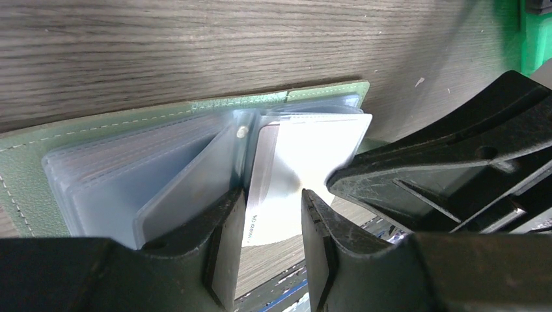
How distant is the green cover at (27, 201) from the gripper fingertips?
9.8 centimetres from the fingertips.
